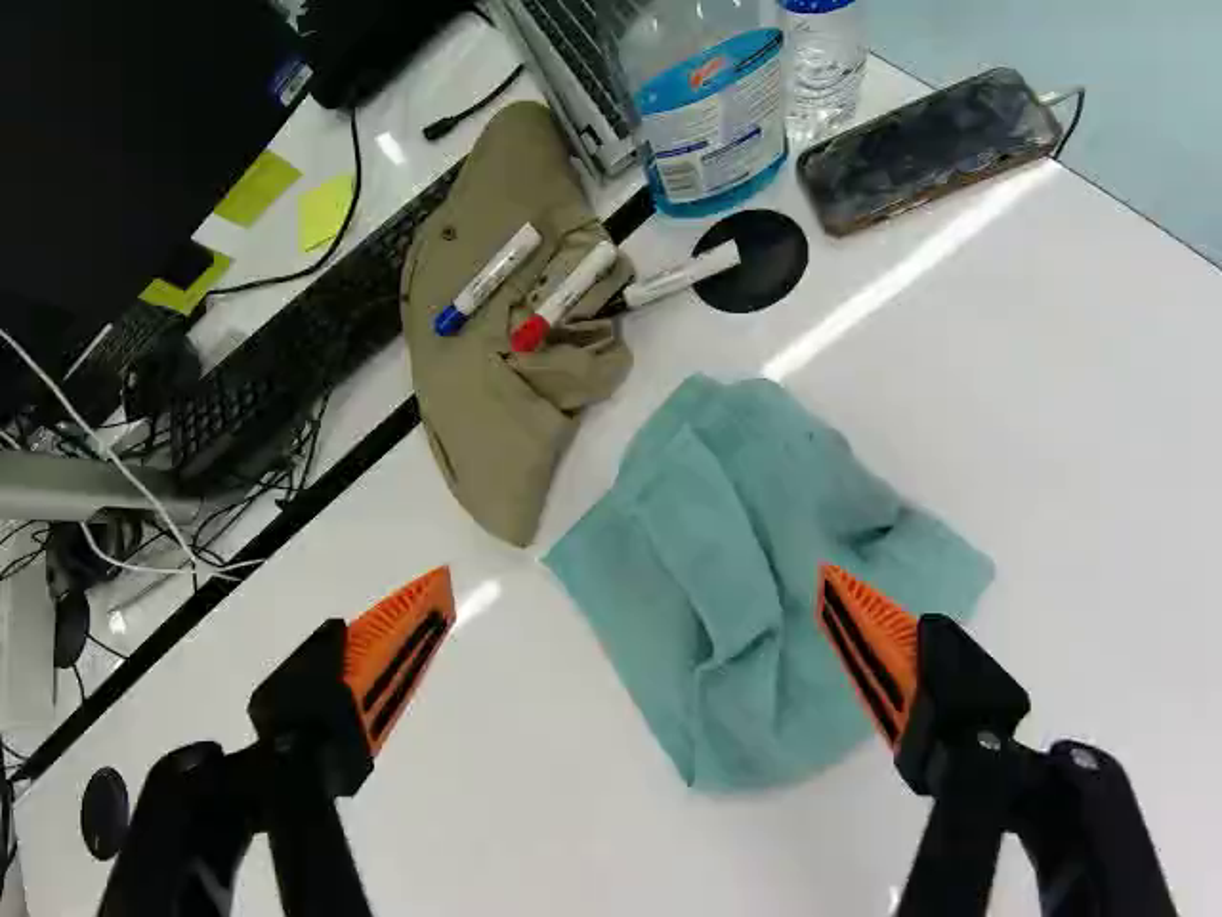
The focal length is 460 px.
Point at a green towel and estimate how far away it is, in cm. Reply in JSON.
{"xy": [736, 595], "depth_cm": 26.3}
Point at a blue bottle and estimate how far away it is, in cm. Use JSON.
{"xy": [711, 125], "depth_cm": 30.1}
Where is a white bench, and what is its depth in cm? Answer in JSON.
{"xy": [518, 824], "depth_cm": 31.9}
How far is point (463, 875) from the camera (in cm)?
32.3
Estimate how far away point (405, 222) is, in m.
0.45
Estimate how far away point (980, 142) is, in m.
0.31
